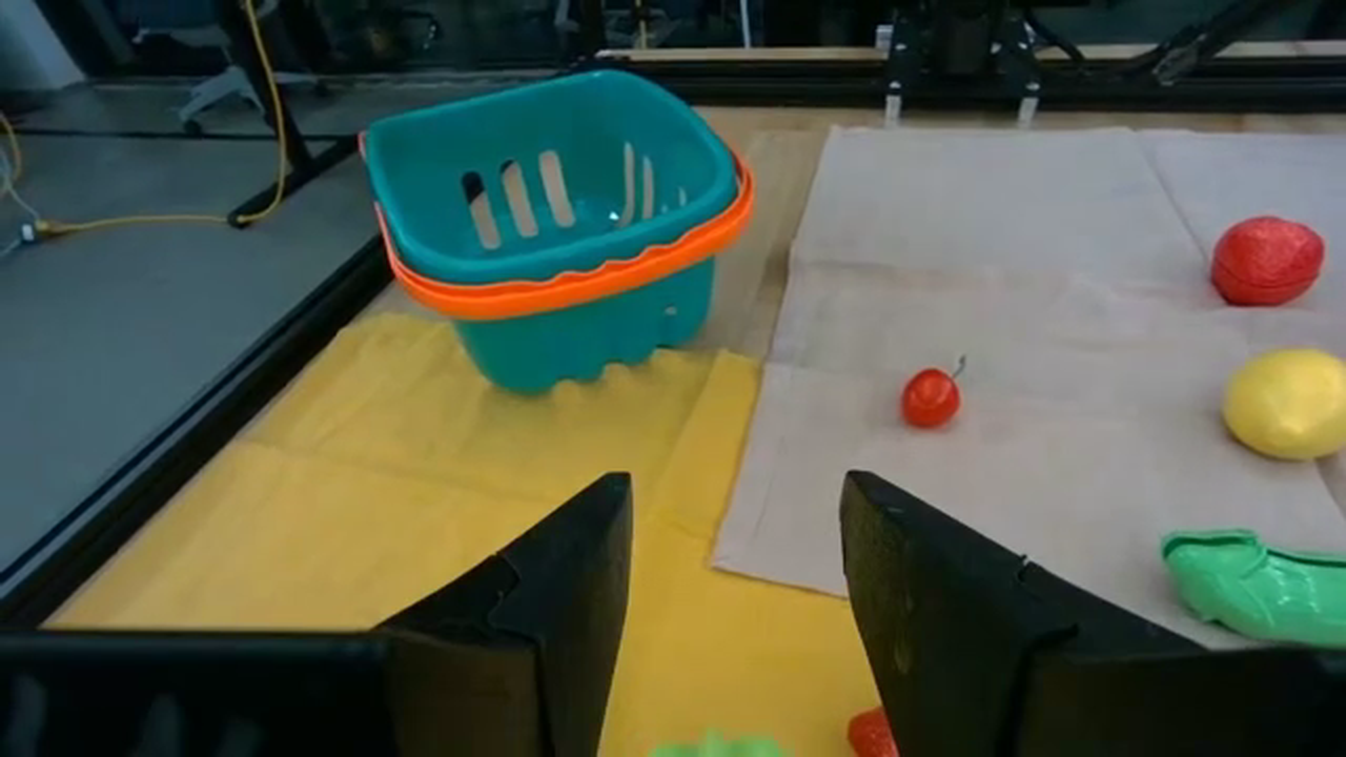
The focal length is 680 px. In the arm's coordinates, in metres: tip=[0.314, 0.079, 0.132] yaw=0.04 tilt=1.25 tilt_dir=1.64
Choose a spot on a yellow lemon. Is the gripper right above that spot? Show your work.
Yellow lemon: at (1288, 390)
Going straight down, the gripper lands: below the image
Offset right in the image ≈ 0.216 m
Offset up in the image ≈ 0.127 m
Image right, in the arm's axes = (cos(yaw), sin(yaw)) = (cos(0.04), sin(0.04)) = (0.999, 0.040)
Image up, in the arm's axes = (-sin(yaw), cos(yaw)) = (-0.040, 0.999)
Move = offset right * image right + offset up * image up = 0.216 * (0.999, 0.040) + 0.127 * (-0.040, 0.999) = (0.211, 0.136) m
New position = tip + move = (0.314, 0.079) + (0.211, 0.136) = (0.525, 0.215) m
Distance to move = sqrt(0.211^2 + 0.136^2) = 0.251 m
Lined up (within 0.02 m)? 0.251 >= 0.02, so no
